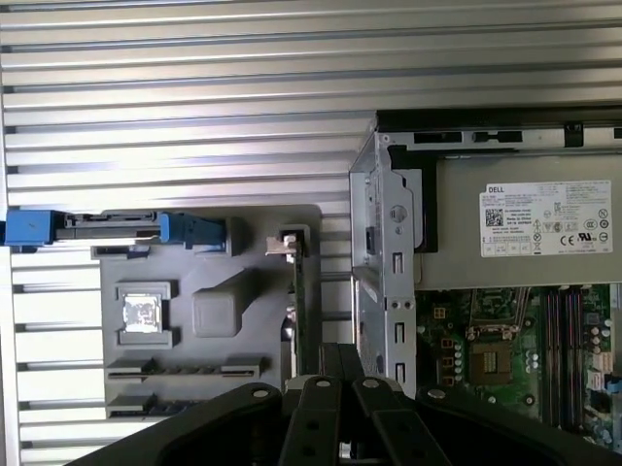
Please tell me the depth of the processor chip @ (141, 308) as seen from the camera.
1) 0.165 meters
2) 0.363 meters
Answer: 2)
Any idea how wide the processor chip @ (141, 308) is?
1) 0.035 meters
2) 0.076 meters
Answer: 1)
